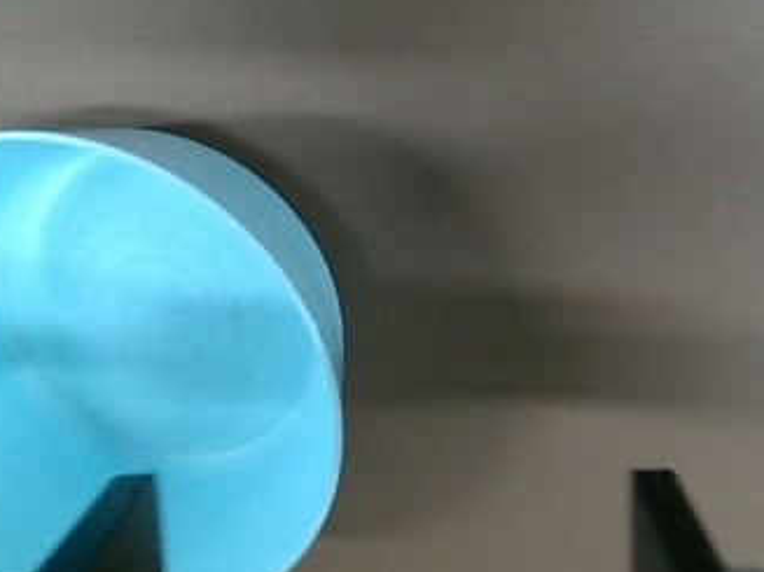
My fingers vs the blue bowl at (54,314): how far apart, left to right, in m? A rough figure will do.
left by 0.09 m
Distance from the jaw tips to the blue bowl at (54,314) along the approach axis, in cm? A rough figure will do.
8 cm
